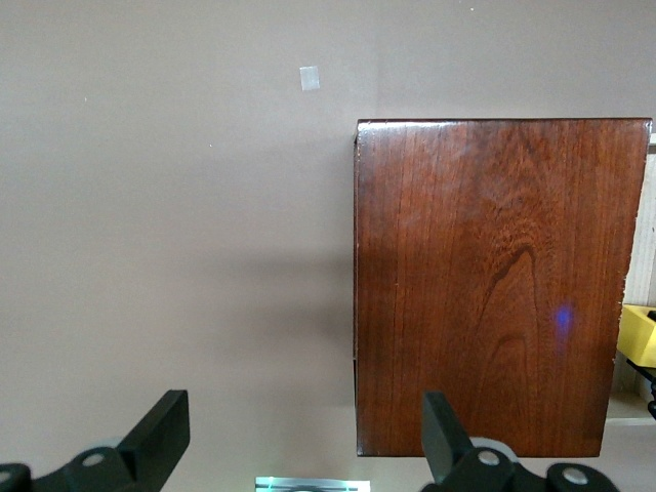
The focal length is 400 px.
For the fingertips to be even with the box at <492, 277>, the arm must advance 21.3 cm.
